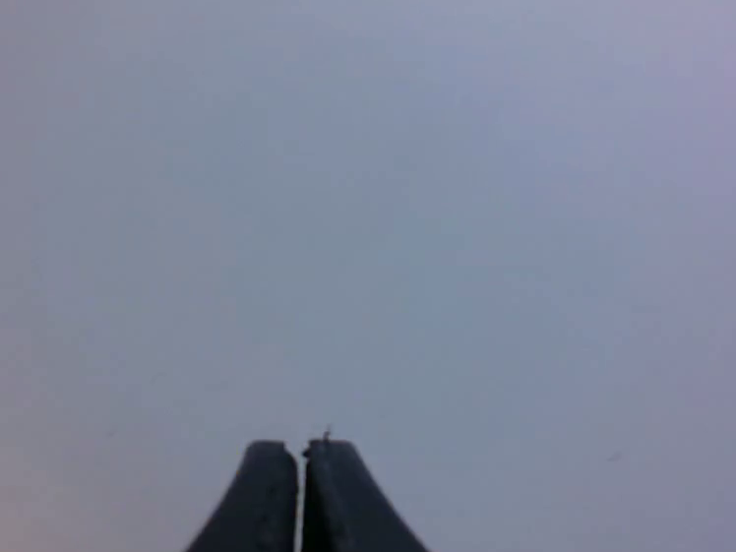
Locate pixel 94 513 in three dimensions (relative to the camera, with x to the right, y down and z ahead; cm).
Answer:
(-19.2, 16.7, 61.1)

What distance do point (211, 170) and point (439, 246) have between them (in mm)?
168

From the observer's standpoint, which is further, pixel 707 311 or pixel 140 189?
pixel 707 311

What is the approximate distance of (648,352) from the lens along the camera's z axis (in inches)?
26.44

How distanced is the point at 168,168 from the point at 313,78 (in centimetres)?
11.5

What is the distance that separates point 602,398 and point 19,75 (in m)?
0.468

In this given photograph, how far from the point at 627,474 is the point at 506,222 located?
0.214 meters

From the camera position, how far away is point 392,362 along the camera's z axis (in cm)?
63.7

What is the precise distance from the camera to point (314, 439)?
634mm

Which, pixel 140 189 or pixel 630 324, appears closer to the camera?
pixel 140 189

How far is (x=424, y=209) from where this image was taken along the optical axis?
2.054 feet

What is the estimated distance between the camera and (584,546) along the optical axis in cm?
68.5

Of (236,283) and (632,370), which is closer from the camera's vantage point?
(236,283)

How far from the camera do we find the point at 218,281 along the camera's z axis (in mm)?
607

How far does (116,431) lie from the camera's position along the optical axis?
0.606m

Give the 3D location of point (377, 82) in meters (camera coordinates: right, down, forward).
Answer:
(0.006, -0.132, 0.608)

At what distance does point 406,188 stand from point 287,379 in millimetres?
158

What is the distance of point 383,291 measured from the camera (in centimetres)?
62.9

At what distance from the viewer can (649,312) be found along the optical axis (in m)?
0.667

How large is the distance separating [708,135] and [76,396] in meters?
0.478

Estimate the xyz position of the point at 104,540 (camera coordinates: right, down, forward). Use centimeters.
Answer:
(-18.6, 18.8, 61.5)
